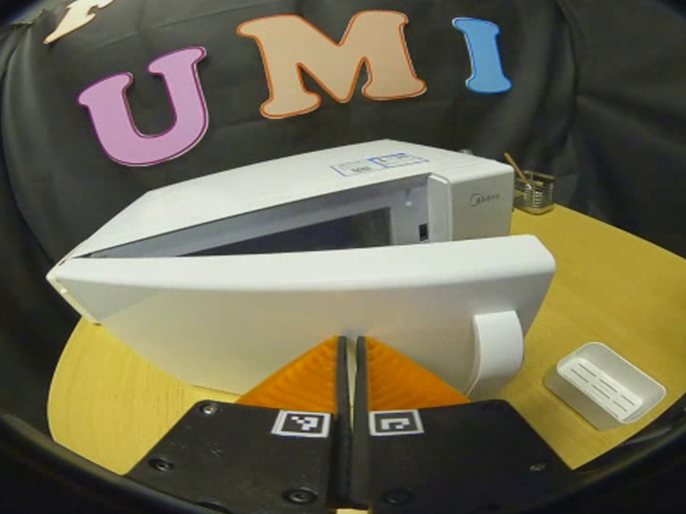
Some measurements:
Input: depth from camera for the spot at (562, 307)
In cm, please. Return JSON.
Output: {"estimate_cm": 33.0}
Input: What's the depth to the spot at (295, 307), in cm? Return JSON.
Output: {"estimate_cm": 14.0}
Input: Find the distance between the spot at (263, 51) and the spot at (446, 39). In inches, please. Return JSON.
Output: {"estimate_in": 15.3}
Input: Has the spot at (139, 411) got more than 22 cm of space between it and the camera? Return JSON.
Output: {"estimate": true}
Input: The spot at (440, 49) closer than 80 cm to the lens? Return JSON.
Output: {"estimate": true}
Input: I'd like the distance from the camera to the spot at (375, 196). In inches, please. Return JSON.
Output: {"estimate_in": 9.6}
